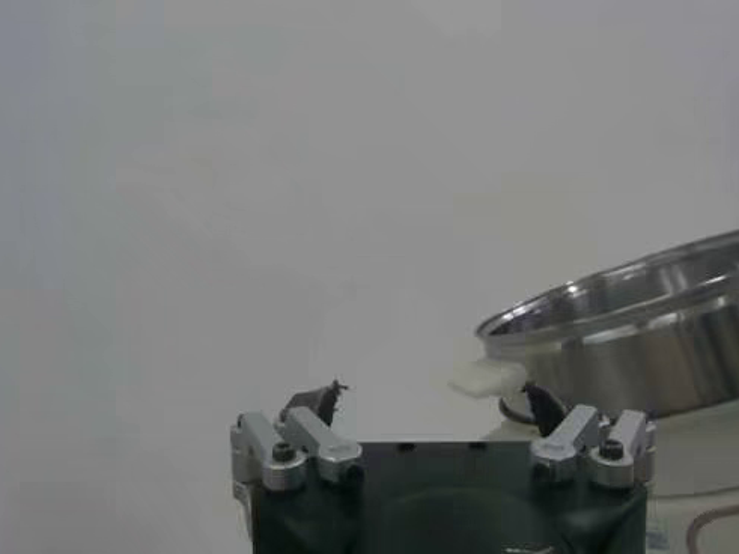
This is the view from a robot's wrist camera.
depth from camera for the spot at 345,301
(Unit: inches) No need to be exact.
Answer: The camera is 29 in from the spot at 345,301.
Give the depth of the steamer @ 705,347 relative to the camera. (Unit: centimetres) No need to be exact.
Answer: 27 cm, roughly.
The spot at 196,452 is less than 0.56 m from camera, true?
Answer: no
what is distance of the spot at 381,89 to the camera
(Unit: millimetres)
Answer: The camera is 761 mm from the spot at 381,89.
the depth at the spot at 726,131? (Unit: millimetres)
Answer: About 848 mm.
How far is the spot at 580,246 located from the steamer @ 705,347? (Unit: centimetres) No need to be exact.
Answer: Straight line: 55 cm.
